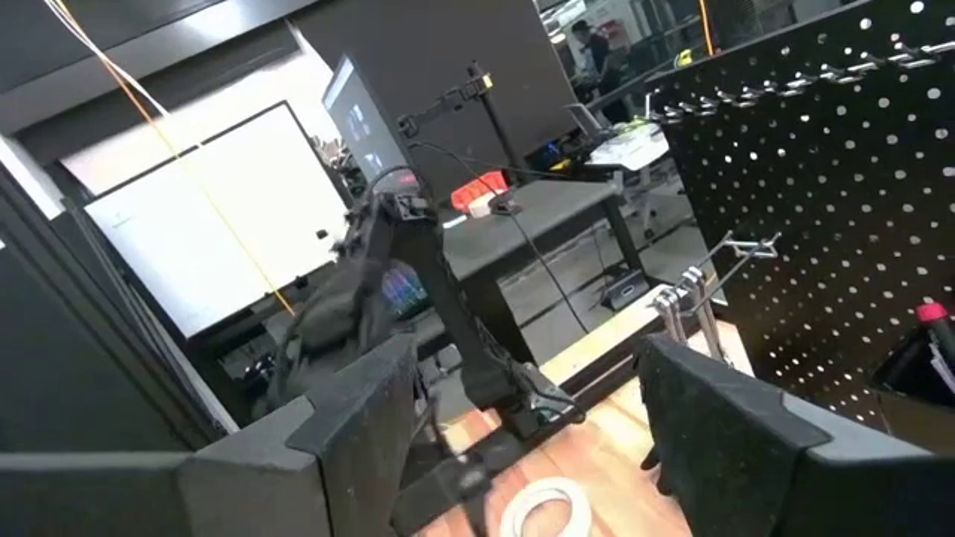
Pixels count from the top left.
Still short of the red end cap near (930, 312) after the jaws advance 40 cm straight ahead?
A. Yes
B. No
B. No
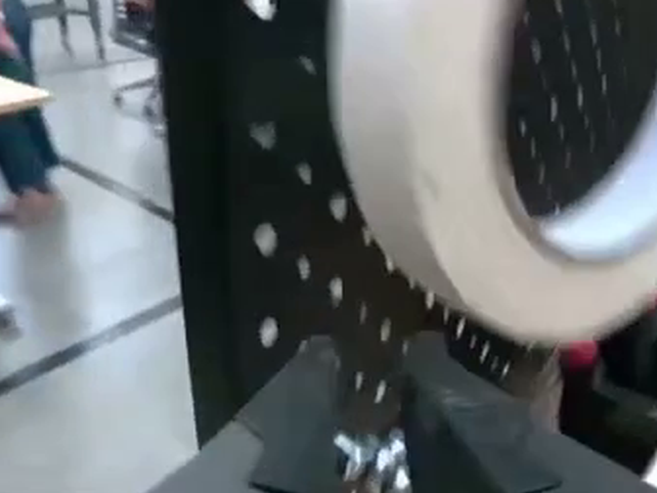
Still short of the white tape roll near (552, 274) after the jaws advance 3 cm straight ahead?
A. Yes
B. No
A. Yes
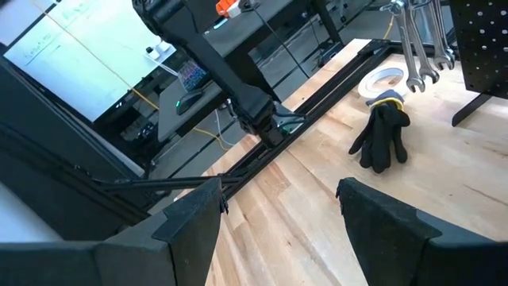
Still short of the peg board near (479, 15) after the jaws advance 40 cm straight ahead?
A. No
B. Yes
A. No
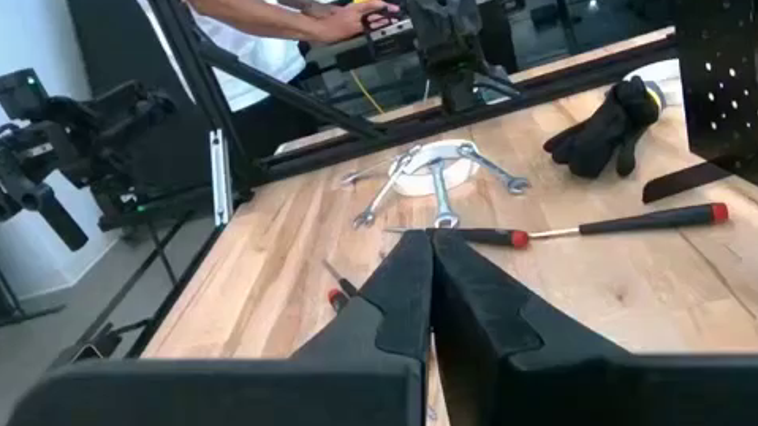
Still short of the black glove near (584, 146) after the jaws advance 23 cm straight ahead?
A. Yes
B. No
A. Yes
